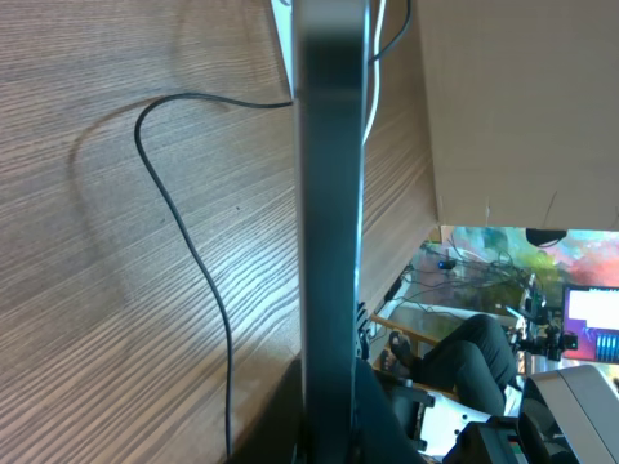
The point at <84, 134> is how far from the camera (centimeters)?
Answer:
31.1 centimeters
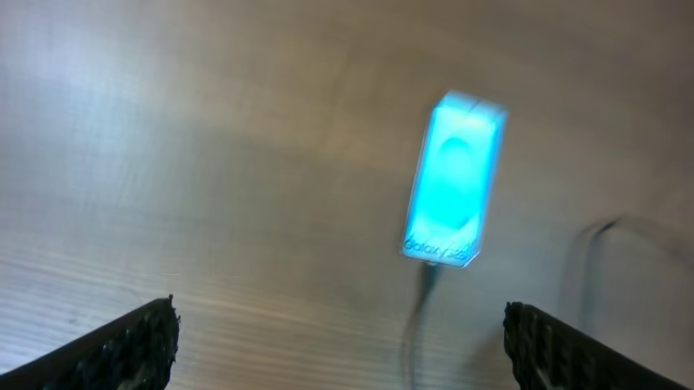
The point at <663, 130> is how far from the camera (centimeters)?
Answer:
39.2 centimeters
